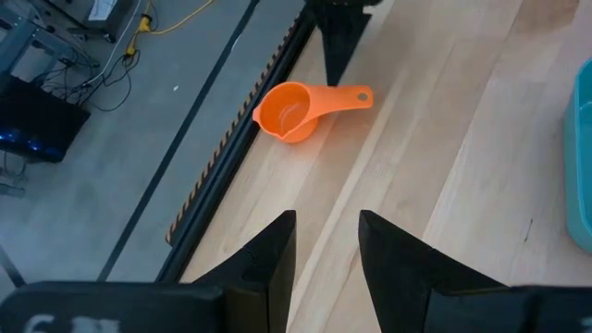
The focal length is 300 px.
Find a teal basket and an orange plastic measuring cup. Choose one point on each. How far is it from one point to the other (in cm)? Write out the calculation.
Teal basket: pixel (576, 206), depth ~ 20.8 cm
Orange plastic measuring cup: pixel (297, 102), depth ~ 38.4 cm
Gap in the image plane ~ 22.6 cm
Depth gap = 38.4 - 20.8 = 17.6 cm
Total distance = sqrt(gap in the image plane**2 + depth gap**2) = sqrt(22.6**2 + 17.6**2) = 28.6 cm
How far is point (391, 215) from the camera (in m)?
0.302
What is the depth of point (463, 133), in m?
0.300
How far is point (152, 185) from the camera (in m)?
1.757
